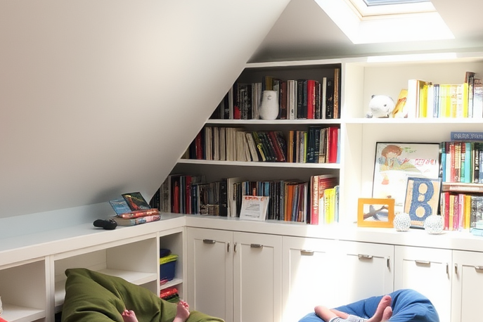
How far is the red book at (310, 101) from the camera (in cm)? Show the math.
Opposite edges: (311, 79), (310, 119)
True span ≈ 27.3 cm
Span in the image = √((311 − 310)² + (119 − 79)²) = 40 px
Focal length ≈ 740 px
Distance from the camera = focal length × true span / span in the image = 740 × 27.3 / 40 = 505.1 cm
